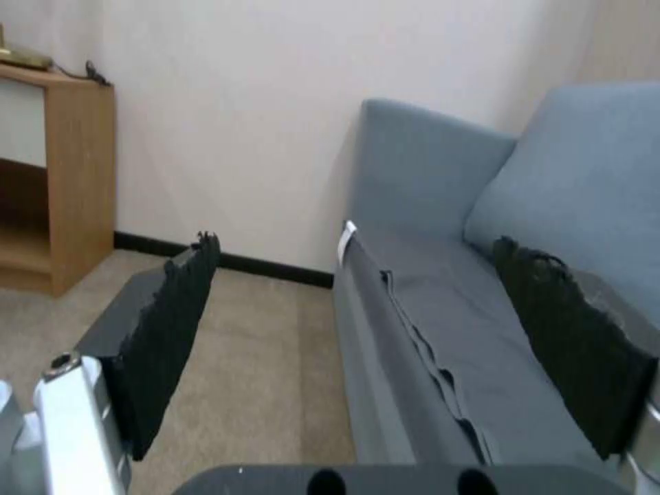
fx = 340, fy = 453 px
### Quick one: the surface at (53, 315) nearer the lens than the surface at (181, 475)? Reply YES or NO.
NO

### What's the distance to the surface at (157, 123) from the camera position, in cm? Digits only.
116.0

### Of the two, the surface at (455, 346) and the surface at (203, 188), which is closest to the camera?
surface at (455, 346)

### I want to know how far the surface at (332, 212) is from the camera. Use cm. Digits only.
129.1

